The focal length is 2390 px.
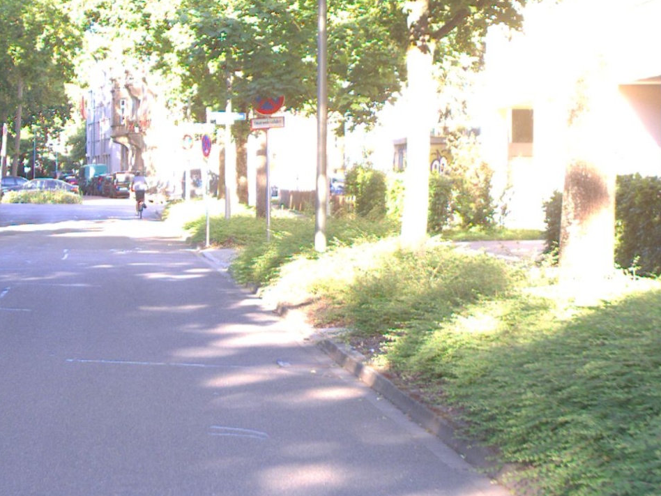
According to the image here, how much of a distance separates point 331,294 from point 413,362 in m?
9.42

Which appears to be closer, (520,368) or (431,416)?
(520,368)

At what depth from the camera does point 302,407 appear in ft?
53.2

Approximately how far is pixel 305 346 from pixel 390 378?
3.50 metres

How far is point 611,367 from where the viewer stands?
12.0 metres

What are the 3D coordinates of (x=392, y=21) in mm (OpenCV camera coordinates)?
(876, -3175, 33765)

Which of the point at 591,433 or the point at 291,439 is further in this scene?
the point at 291,439

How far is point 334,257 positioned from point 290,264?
1465 millimetres

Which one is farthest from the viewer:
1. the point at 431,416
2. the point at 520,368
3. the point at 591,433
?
the point at 431,416

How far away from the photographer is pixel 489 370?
50.0 ft

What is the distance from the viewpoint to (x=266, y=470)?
12.6m

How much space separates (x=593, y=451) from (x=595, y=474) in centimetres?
35

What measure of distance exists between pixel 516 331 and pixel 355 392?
1.25 metres

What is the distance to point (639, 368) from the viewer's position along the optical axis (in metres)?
12.1

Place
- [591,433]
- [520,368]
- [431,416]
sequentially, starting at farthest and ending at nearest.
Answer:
[431,416], [520,368], [591,433]

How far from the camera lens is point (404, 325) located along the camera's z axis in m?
22.6

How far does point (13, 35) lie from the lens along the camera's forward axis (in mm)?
73482

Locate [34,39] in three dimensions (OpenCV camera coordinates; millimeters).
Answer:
(-9172, -6428, 73744)

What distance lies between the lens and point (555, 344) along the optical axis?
14114 millimetres

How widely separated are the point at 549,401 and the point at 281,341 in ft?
32.1

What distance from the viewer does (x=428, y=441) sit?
14.3m

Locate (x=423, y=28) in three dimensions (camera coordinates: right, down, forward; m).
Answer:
(1.33, -3.12, 34.36)
